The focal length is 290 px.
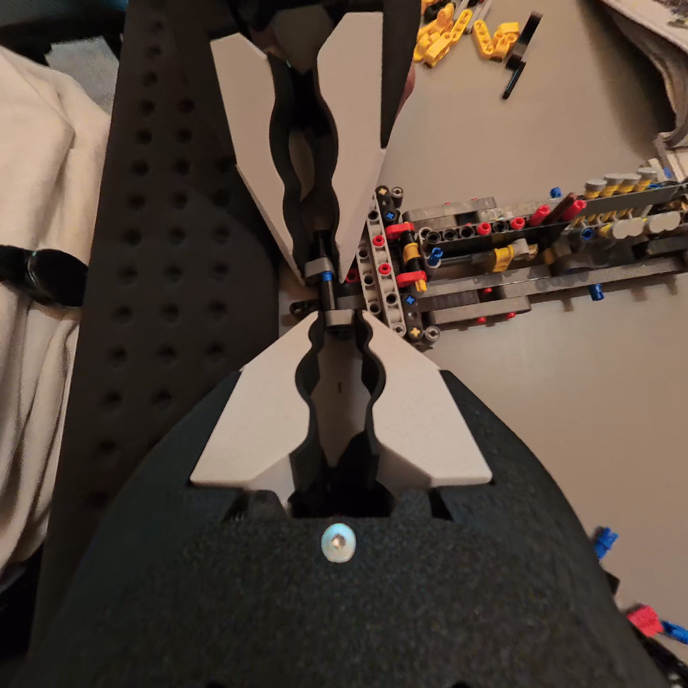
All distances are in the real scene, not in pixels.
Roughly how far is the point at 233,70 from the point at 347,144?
0.171 ft

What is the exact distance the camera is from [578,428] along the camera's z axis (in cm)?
15.2

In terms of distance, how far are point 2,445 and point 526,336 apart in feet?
0.876

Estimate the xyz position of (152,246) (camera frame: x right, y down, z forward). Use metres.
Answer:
(-0.101, -0.052, 0.153)

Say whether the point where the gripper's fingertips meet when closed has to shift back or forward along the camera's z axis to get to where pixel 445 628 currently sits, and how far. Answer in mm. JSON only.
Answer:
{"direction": "back", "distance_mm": 112}

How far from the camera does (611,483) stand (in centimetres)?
14.6

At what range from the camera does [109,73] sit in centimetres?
108.5

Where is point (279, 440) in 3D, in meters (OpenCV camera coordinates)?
(-0.016, 0.024, 0.072)

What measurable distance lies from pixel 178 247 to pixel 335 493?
151 millimetres

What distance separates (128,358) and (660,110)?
1.193ft

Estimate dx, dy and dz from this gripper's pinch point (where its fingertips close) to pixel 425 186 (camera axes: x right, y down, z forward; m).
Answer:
(0.053, -0.086, 0.033)

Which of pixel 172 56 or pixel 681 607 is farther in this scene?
pixel 172 56

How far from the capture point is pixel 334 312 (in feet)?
0.449

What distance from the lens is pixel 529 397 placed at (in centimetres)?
15.6

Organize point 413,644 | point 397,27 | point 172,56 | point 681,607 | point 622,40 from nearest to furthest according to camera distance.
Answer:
point 413,644 → point 397,27 → point 681,607 → point 172,56 → point 622,40

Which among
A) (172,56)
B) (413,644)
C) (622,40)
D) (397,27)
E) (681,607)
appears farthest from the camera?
(622,40)

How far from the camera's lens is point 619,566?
0.138 meters

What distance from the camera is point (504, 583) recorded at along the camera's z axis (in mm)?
45

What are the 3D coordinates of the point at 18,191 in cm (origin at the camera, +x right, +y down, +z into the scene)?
(-17.2, -8.1, 15.2)

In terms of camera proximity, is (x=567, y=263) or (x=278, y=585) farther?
(x=567, y=263)

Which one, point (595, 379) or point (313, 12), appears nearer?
point (313, 12)

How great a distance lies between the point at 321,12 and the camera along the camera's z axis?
0.115 meters

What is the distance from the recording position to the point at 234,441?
2.82 inches

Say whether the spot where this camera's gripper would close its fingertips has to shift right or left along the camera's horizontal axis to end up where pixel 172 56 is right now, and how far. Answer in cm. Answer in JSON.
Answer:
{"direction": "left", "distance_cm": 10.6}

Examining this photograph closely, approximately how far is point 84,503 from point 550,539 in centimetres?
17.1

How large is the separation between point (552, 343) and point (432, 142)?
0.486 feet

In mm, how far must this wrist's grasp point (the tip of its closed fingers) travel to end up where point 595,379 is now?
142
